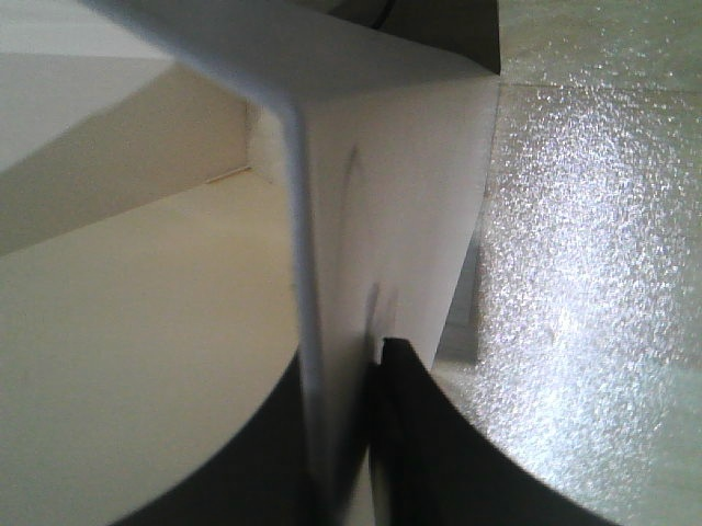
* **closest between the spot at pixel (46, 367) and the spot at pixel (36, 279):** the spot at pixel (46, 367)
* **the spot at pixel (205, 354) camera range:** 0.310 metres
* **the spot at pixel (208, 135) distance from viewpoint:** 0.516 metres
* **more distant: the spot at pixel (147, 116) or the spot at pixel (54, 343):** the spot at pixel (147, 116)
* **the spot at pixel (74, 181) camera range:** 0.402 metres
